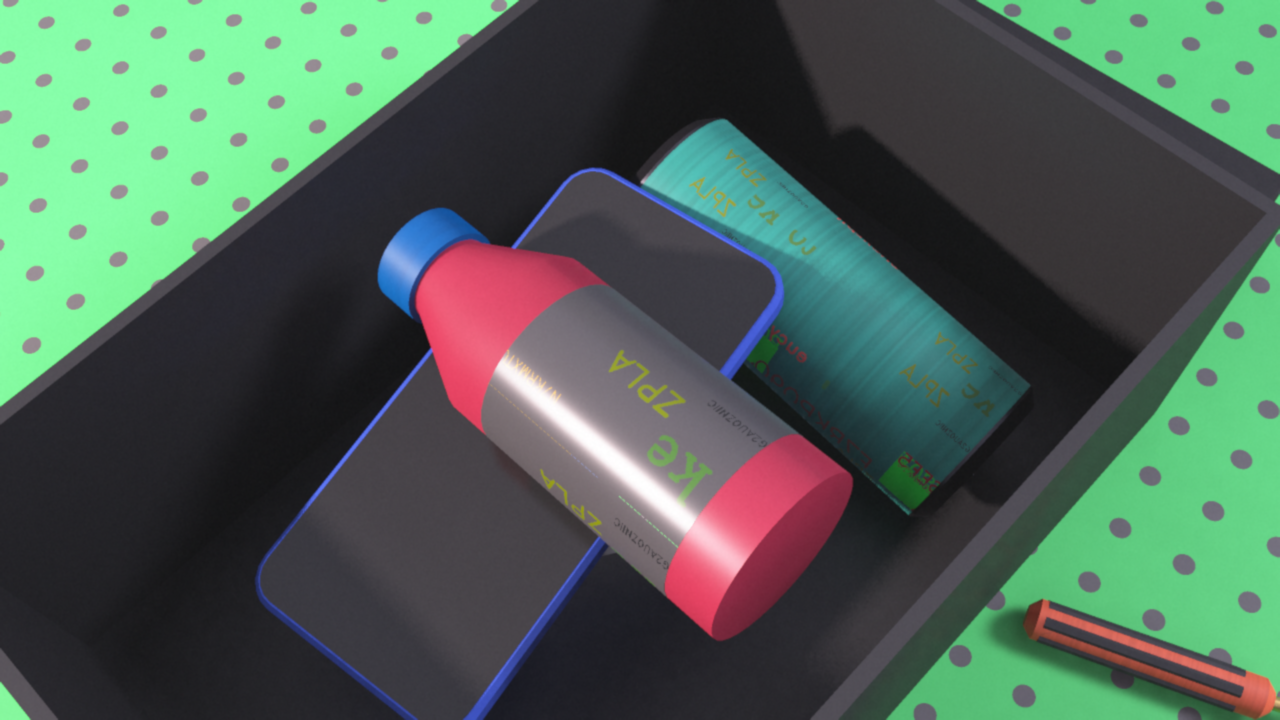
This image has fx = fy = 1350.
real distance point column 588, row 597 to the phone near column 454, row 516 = 7.4 centimetres
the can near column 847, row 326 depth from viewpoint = 39.0 centimetres
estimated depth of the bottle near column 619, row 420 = 31.6 centimetres
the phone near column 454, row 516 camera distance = 36.9 centimetres
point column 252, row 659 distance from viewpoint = 42.2 centimetres
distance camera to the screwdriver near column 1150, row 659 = 39.9 centimetres
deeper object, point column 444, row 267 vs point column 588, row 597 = point column 588, row 597
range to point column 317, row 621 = 36.4 centimetres
